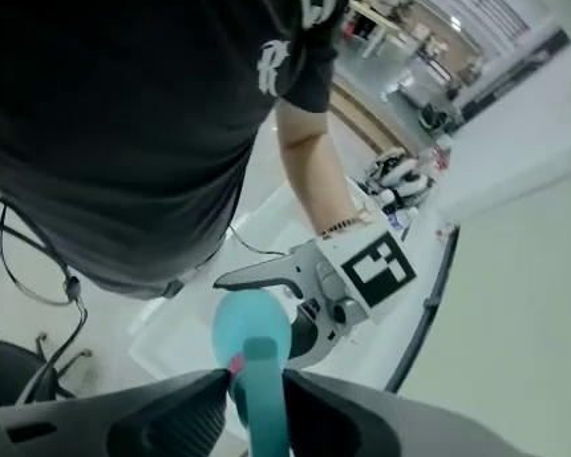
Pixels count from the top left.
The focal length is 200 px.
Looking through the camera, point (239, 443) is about 89.2 cm away.
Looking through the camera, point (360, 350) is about 116.0 cm away.
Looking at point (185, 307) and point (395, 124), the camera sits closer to point (185, 307).
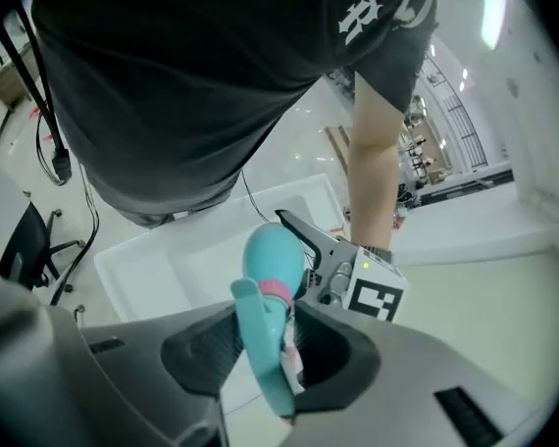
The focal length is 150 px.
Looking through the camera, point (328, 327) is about 6.4 cm away.
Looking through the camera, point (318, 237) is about 18.0 cm away.
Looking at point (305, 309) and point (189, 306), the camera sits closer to point (305, 309).
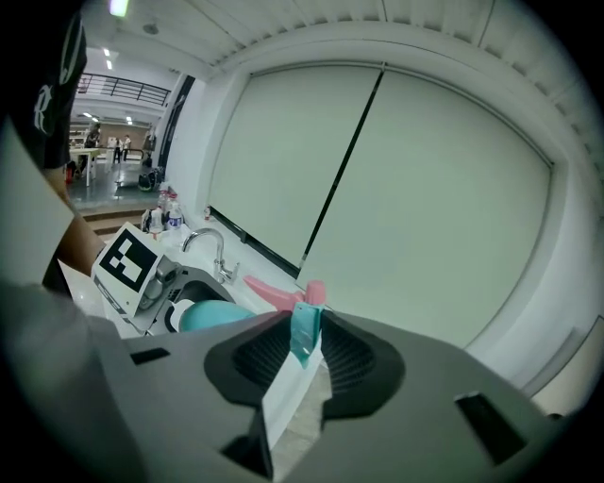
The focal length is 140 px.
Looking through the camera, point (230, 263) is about 133.9 cm away.
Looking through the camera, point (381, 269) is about 99.8 cm away.
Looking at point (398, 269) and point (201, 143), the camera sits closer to point (398, 269).
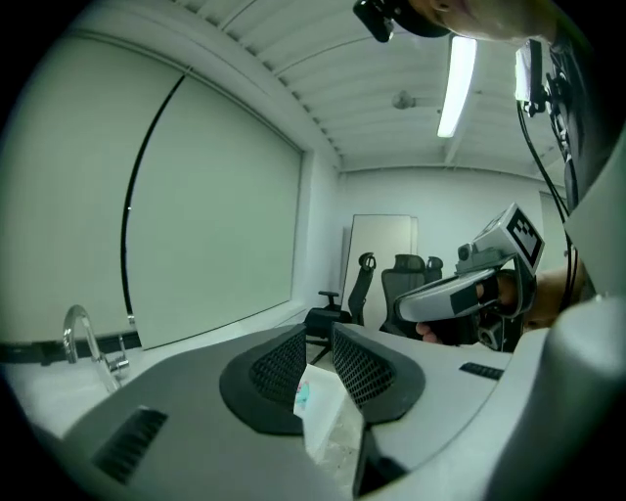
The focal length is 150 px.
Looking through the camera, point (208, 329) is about 105.1 cm away.
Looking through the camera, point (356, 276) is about 215.3 cm away.
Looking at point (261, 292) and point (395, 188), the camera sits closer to point (261, 292).
